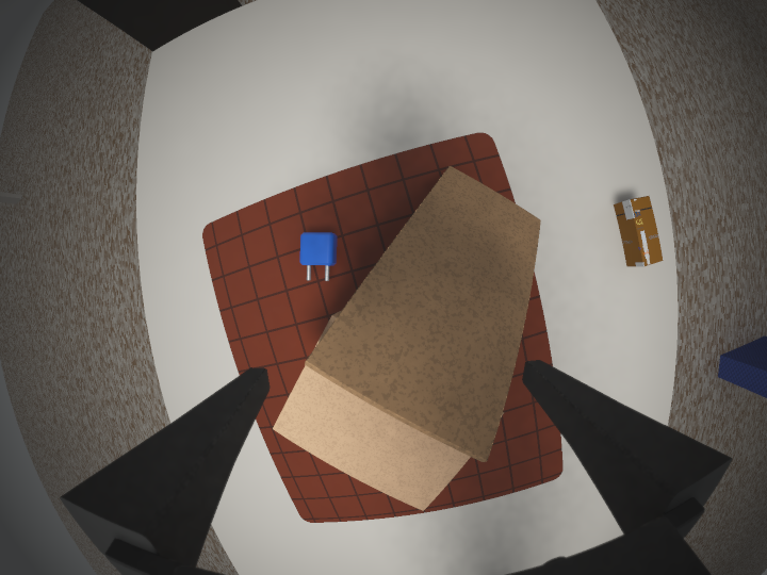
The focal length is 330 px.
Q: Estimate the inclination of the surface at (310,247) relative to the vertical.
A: About 90 degrees
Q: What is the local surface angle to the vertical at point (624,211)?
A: About 0 degrees
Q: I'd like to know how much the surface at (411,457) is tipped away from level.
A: About 0 degrees
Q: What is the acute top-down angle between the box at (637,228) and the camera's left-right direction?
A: About 76 degrees
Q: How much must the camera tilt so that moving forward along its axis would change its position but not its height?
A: About 82 degrees
